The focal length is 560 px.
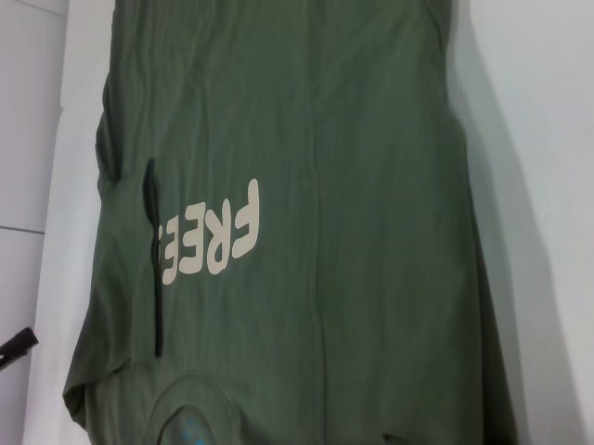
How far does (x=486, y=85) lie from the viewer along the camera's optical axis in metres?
0.22

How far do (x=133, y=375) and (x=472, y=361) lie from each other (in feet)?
1.15

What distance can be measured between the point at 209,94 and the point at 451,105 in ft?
0.80

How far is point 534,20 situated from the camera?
212mm

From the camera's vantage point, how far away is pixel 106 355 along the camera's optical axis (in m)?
0.53

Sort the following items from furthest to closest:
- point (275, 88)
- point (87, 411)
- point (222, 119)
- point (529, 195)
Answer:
point (87, 411)
point (222, 119)
point (275, 88)
point (529, 195)

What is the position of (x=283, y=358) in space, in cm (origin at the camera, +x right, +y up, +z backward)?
(-1.0, -7.3, -30.9)

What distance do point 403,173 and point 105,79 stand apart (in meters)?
0.58

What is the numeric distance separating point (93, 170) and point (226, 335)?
0.43 m

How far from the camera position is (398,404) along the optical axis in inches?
9.14

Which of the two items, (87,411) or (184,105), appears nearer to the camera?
(184,105)

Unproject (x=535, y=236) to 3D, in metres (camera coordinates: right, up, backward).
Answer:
(0.081, -0.004, -0.197)

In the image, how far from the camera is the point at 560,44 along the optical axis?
20.2 centimetres

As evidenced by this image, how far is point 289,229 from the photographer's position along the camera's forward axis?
0.31m

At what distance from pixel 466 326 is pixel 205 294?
0.22 m

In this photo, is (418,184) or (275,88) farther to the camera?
(275,88)

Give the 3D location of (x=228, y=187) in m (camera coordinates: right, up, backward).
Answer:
(-0.051, 0.027, -0.390)

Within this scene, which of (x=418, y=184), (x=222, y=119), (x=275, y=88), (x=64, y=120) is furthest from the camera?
(x=64, y=120)

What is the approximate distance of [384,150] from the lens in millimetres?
260

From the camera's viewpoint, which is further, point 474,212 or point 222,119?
point 222,119

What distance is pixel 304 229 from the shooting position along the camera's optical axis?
0.30m

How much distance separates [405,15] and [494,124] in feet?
0.26

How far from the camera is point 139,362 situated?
18.66 inches
